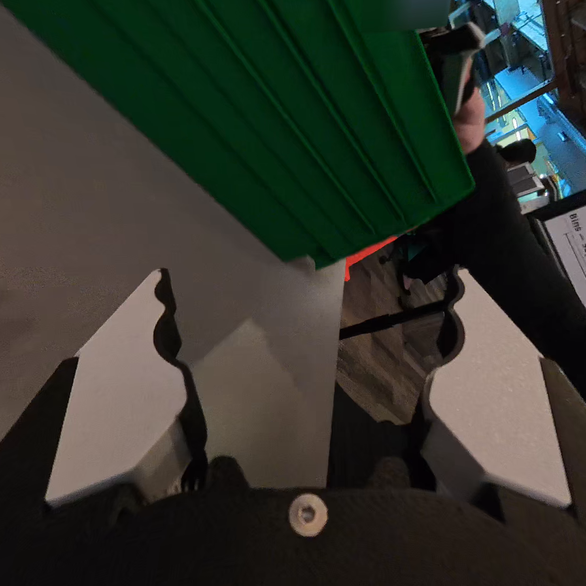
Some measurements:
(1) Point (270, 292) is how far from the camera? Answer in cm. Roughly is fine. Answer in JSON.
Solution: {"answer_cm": 30}
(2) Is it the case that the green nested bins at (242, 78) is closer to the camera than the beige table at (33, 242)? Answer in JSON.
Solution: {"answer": false}
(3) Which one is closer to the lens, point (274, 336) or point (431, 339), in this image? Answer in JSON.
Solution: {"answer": "point (274, 336)"}
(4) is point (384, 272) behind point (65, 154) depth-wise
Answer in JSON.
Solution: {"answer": true}
